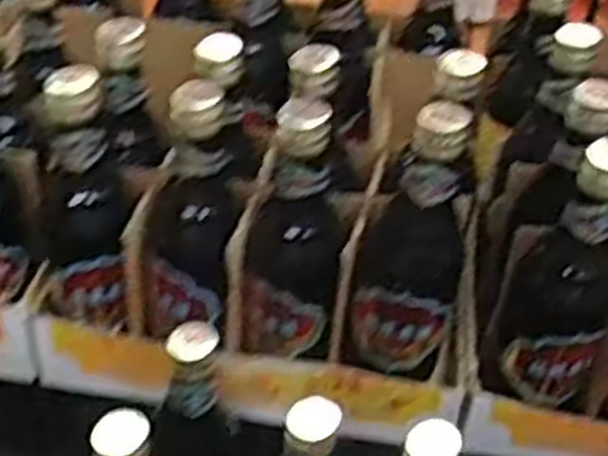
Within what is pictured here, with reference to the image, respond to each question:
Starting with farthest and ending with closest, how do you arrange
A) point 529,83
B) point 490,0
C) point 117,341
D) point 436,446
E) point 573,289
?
point 490,0 > point 529,83 > point 117,341 > point 573,289 > point 436,446

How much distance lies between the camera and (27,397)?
0.714 meters

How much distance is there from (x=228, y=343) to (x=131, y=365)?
0.245 feet

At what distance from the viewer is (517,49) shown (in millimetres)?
753

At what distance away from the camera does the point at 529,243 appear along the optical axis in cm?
62.2

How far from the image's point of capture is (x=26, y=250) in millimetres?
654

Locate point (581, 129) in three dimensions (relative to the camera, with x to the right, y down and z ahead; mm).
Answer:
(174, -61, 600)

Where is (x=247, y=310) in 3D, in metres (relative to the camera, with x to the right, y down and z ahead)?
(-0.039, 0.057, 0.629)

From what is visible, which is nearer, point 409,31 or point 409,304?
point 409,304

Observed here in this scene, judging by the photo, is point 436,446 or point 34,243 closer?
point 436,446

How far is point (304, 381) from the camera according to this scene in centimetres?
64.3

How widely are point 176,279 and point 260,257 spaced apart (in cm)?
5.7

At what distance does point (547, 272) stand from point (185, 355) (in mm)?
230

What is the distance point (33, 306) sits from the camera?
64.7 centimetres

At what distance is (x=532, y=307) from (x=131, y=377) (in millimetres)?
285

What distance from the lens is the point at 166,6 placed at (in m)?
0.826

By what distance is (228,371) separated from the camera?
2.095ft

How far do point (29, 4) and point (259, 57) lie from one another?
0.191m

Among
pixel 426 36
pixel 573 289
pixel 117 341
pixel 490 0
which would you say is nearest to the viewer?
pixel 573 289

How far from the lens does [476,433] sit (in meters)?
0.650

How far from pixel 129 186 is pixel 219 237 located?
76 millimetres

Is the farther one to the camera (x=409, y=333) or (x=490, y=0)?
(x=490, y=0)

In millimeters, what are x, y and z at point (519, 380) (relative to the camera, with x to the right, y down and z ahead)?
(146, 104, 629)
